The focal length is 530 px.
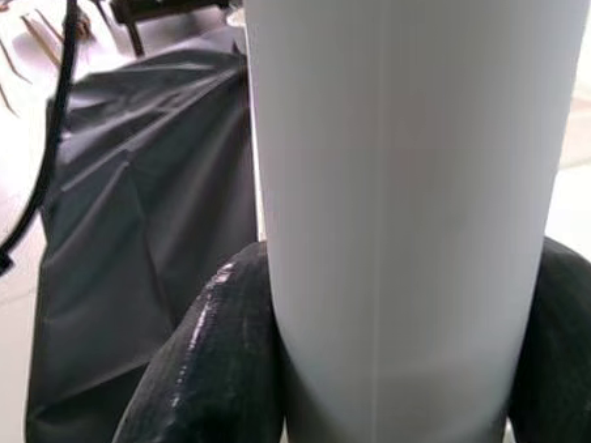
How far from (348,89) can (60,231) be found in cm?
41.0

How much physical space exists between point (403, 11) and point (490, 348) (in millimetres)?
39

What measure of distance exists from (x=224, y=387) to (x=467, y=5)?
4.7 cm

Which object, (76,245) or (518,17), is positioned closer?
(518,17)

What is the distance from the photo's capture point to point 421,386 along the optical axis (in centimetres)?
6.1

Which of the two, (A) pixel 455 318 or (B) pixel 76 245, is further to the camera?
(B) pixel 76 245

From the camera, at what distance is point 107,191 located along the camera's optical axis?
44.8 centimetres

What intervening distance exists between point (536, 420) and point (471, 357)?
0.54 inches

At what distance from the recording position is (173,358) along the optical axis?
63mm

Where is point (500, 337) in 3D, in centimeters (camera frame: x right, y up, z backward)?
(2.4, -1.4, -6.1)

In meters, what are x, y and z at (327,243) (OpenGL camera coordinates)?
(0.004, -0.002, -0.057)

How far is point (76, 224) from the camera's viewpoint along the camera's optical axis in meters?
0.422

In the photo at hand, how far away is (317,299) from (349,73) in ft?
0.083

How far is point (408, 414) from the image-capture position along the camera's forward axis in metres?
0.063

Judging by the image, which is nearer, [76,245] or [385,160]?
[385,160]

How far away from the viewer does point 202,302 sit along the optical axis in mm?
70

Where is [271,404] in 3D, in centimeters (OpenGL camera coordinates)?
(-0.3, -2.2, -6.6)

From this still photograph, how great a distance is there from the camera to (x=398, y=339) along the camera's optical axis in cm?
5.8

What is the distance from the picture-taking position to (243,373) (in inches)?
2.42

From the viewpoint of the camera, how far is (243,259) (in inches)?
3.01
